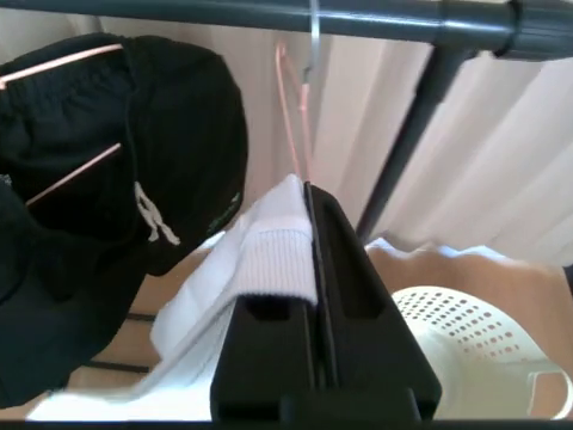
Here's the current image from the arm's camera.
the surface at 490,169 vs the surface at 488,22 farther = the surface at 490,169
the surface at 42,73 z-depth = 0.332 meters
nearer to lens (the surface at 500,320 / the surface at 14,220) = the surface at 14,220
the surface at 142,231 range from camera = 0.514 meters
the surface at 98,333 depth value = 0.604 meters
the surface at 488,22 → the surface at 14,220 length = 0.402 meters
